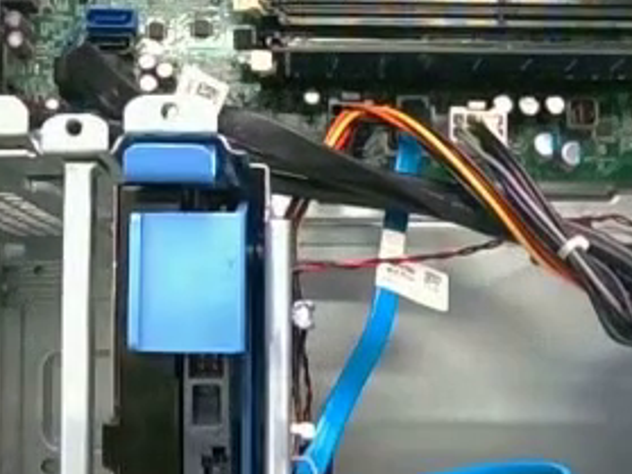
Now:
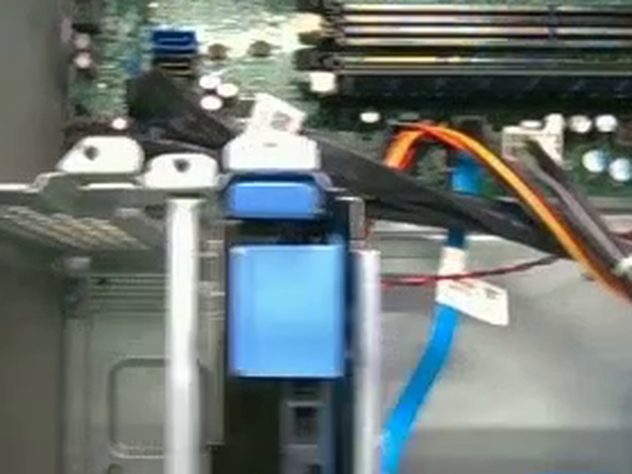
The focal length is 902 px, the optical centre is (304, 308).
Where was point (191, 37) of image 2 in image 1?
[129, 16]
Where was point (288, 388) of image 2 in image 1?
[189, 365]
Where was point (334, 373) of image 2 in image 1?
[235, 348]
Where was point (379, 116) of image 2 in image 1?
[320, 97]
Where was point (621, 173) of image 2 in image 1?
[573, 157]
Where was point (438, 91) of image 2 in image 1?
[381, 72]
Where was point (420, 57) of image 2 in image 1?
[363, 37]
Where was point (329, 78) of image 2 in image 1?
[268, 56]
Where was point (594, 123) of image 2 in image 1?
[543, 105]
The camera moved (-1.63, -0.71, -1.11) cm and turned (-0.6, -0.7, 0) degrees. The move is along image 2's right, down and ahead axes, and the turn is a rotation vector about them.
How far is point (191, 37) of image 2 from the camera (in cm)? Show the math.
Same point in image 1: (129, 16)
Lens distortion: small
With the camera's turn undone = (129, 16) rotated by (0.6, 0.7, 0) degrees = (140, 6)
Shift in x = 140 - 191 = -51 px
Pixels from centre = 140 - 304 = -164 px
Depth = (focal length * move right - pixels from centre * move ahead) / shift = (902 * (-1.63) - (-164) * (-1.11)) / (-51) = (-1470.26 - 182.04) / (-51) = -1652.3 / (-51) = 32.4 cm
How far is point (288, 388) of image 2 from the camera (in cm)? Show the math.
Same point in image 1: (189, 365)
Lens distortion: small
With the camera's turn undone = (189, 365) rotated by (0.6, 0.7, 0) degrees = (200, 355)
Shift in x = 200 - 288 = -88 px
Pixels from centre = 200 - 304 = -104 px
Depth = (focal length * move right - pixels from centre * move ahead) / shift = (902 * (-1.63) - (-104) * (-1.11)) / (-88) = (-1470.26 - 115.44) / (-88) = -1585.7 / (-88) = 18.0 cm
